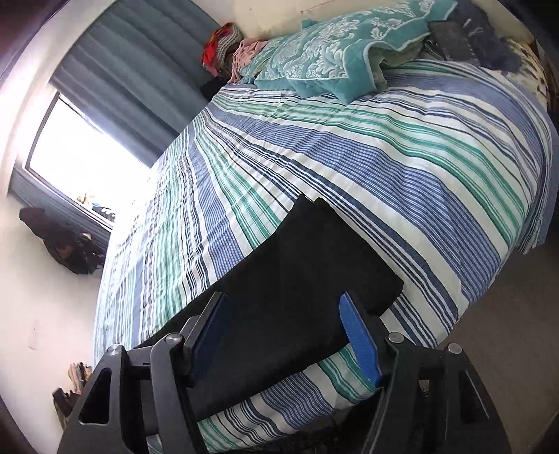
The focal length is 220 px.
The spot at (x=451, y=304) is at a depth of 12.2 cm.
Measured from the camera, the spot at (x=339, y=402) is 14.0 cm away.
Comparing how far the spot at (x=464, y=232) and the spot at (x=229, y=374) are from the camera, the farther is the spot at (x=229, y=374).
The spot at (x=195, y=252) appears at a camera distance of 36.6 cm.
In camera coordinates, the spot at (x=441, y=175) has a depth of 14.8 cm.
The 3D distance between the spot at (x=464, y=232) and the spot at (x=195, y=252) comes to 38.7 cm.
